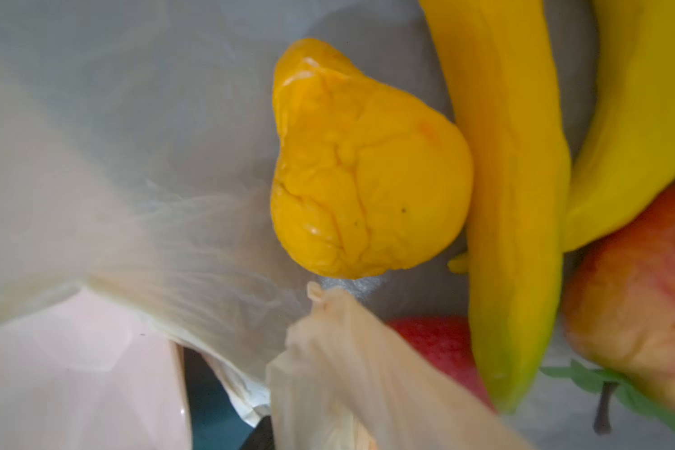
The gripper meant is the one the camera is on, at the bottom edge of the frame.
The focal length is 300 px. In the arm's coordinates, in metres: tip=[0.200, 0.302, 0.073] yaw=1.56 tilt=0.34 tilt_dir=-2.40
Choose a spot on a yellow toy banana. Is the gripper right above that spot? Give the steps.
Yellow toy banana: pixel (667, 40)
Going straight down, the gripper lands at: (370, 346)
Gap right in the image ≈ 0.085 m
Gap up in the image ≈ 0.107 m
Image right, in the arm's axes = (cos(yaw), sin(yaw)) = (cos(1.56), sin(1.56)) = (0.011, 1.000)
Image up, in the arm's axes = (-sin(yaw), cos(yaw)) = (-1.000, 0.011)
Move = gap right × image right + gap up × image up = 0.085 × (0.011, 1.000) + 0.107 × (-1.000, 0.011) = (-0.106, 0.086) m
Goal = tip + move = (0.200, 0.302) + (-0.106, 0.086) = (0.094, 0.388) m
Distance to move = √((-0.106)² + 0.086²) = 0.136 m
Lined up (within 0.02 m)? 0.136 ≥ 0.02, so no
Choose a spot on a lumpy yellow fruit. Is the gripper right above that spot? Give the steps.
Lumpy yellow fruit: pixel (370, 199)
Going straight down, the gripper lands at: (370, 346)
Gap right in the image ≈ 0.006 m
Gap up in the image ≈ 0.067 m
Image right, in the arm's axes = (cos(yaw), sin(yaw)) = (cos(1.56), sin(1.56)) = (0.011, 1.000)
Image up, in the arm's axes = (-sin(yaw), cos(yaw)) = (-1.000, 0.011)
Move = gap right × image right + gap up × image up = 0.006 × (0.011, 1.000) + 0.067 × (-1.000, 0.011) = (-0.067, 0.007) m
Goal = tip + move = (0.200, 0.302) + (-0.067, 0.007) = (0.133, 0.309) m
Distance to move = √((-0.067)² + 0.007²) = 0.067 m
Lined up (within 0.02 m)? 0.067 ≥ 0.02, so no
